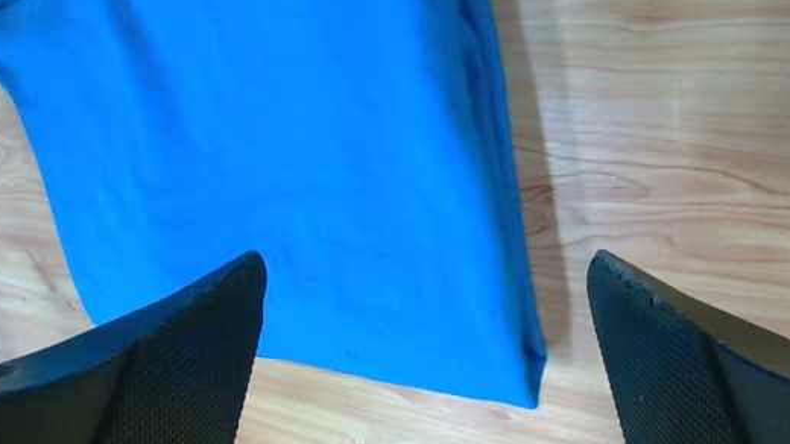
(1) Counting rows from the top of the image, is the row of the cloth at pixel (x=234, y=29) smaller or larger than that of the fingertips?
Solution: smaller
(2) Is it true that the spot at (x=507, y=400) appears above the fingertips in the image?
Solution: no
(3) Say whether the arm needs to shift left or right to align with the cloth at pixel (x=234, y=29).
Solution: left
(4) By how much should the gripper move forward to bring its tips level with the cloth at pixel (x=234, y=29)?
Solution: 93 millimetres
